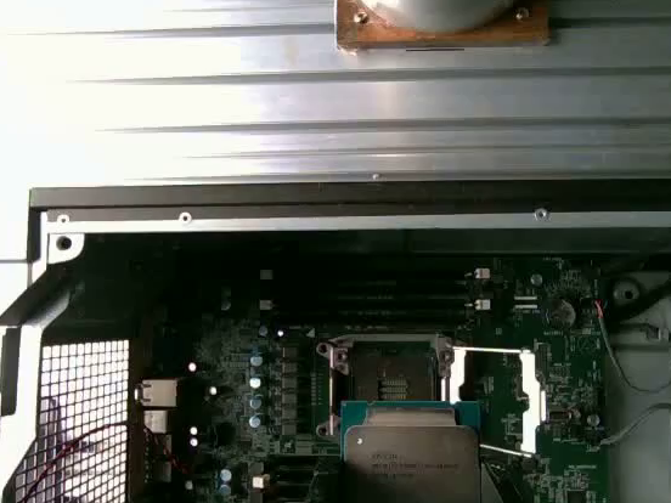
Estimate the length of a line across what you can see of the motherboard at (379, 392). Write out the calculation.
Physical span ~ 28.2 cm
Edges: (179, 392), (603, 392)
Apparent span = 603 - 179 = 424 px
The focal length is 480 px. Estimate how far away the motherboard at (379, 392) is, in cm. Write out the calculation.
Distance from the camera = focal length * physical span / apparent span = 480 * 28.2 / 424 = 31.9 cm
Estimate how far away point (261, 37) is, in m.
0.361
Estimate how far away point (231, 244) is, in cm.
31.6
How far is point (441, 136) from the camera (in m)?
0.352
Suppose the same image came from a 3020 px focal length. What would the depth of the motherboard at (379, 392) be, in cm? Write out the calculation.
Distance from the camera = focal length * physical span / apparent span = 3020 * 28.2 / 424 = 200.9 cm
